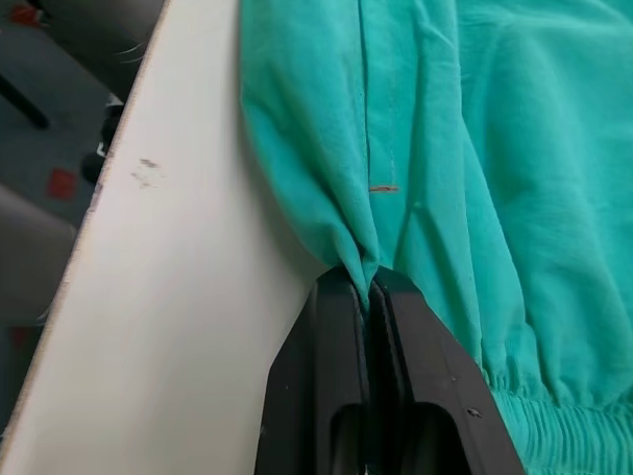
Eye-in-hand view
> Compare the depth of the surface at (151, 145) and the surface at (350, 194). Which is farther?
the surface at (151, 145)
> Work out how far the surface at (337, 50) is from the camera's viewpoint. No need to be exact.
4 inches
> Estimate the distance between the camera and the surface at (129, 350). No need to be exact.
4 inches
